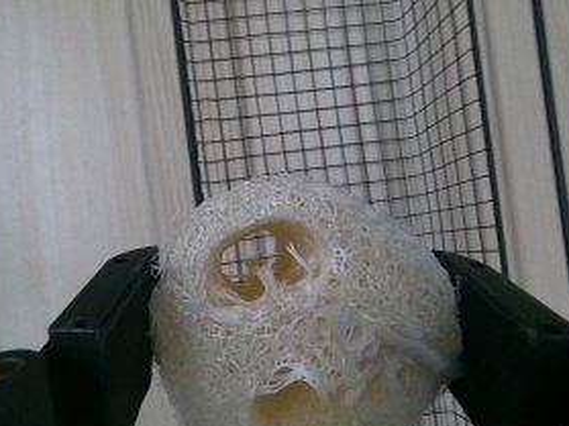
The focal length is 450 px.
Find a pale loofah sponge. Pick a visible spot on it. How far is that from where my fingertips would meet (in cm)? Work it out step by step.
Where the fingertips would meet: pixel (283, 270), depth ~ 11.2 cm
Pale loofah sponge: pixel (306, 353), depth ~ 7.8 cm
Ahead = object depth - fingertip depth = 7.8 - 11.2 = -3.4 cm
Right of the fingertips ~ 0.1 cm
Down from the fingertips ~ 1.3 cm
Straight-line distance = sqrt(ahead**2 + right**2 + down**2) = sqrt((-3.4)**2 + 0.1**2 + 1.3**2) = 3.6 cm
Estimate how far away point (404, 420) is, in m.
0.081
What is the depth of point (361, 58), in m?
0.292
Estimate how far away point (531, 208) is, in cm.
29.6
